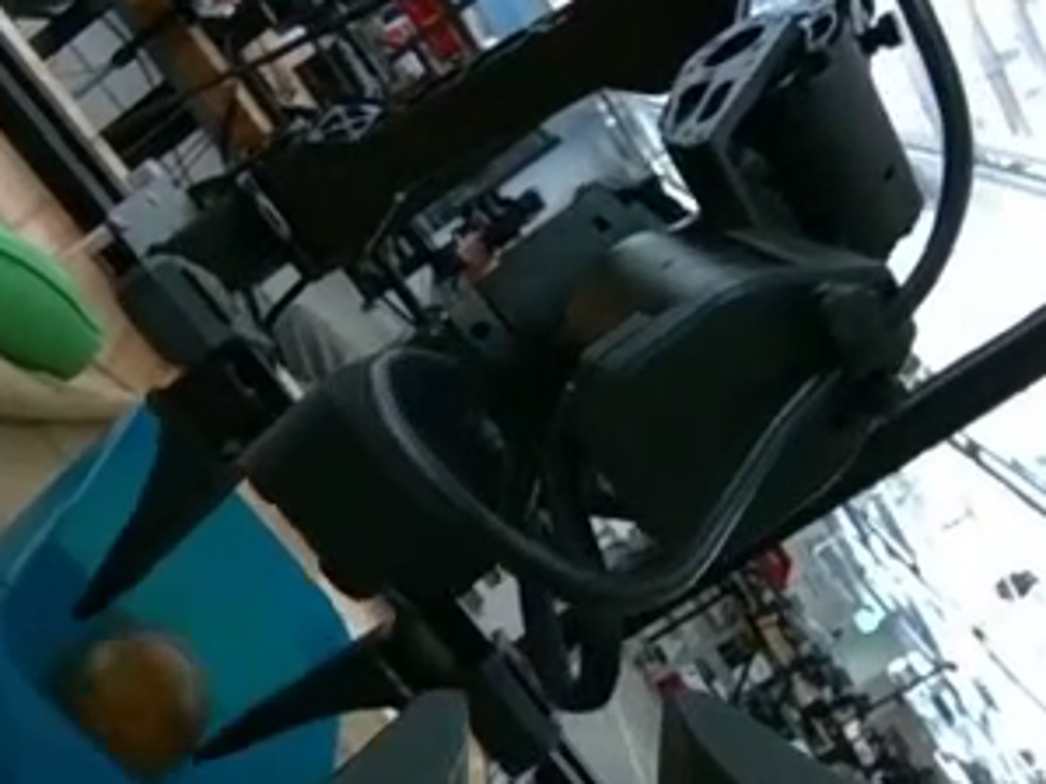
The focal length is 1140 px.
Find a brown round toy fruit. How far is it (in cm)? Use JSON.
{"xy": [134, 698], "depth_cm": 32.7}
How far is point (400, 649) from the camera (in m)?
0.304
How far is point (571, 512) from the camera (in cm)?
31.2
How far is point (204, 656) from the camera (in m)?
0.453
